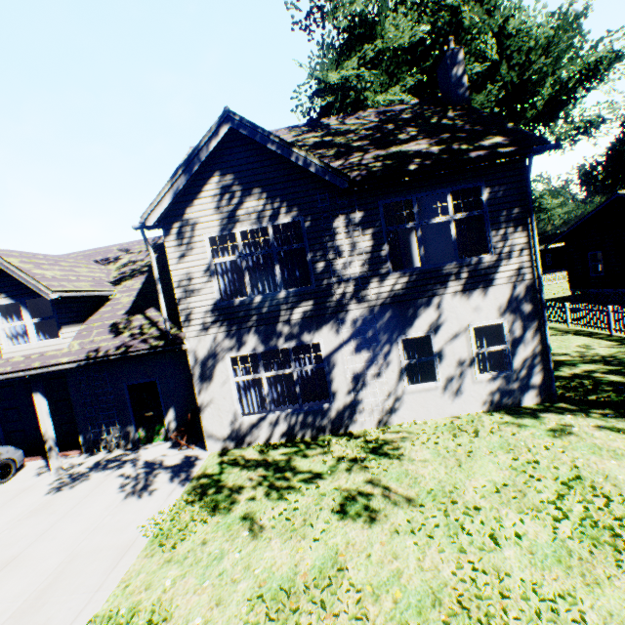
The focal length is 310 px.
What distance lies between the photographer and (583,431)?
7.20 m

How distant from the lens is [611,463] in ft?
19.7

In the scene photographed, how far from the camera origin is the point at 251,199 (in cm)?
880

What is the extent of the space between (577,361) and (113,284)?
17.5 meters

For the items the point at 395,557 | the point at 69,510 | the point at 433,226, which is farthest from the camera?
the point at 433,226

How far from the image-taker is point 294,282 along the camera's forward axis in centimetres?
930

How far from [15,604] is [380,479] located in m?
6.68

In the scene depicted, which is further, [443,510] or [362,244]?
[362,244]

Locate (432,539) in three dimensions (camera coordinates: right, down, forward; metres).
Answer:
(1.92, 3.64, 5.02)

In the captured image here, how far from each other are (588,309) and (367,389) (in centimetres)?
1336

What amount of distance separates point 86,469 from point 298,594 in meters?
8.64

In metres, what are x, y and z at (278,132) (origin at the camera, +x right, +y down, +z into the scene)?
(-1.43, -7.63, 13.23)

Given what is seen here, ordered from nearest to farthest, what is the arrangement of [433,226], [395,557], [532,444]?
[395,557], [532,444], [433,226]

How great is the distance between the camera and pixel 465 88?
11.7 metres

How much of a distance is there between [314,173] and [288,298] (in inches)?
134

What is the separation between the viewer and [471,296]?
8.73m

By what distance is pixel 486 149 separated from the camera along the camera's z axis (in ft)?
27.5

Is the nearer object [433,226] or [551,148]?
[551,148]

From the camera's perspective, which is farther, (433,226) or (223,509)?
(433,226)

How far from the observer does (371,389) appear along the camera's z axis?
9.05 m

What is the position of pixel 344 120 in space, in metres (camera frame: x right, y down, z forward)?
(1.31, -7.90, 12.86)

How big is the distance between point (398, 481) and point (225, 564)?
3.60 metres

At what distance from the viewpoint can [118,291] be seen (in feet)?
37.4
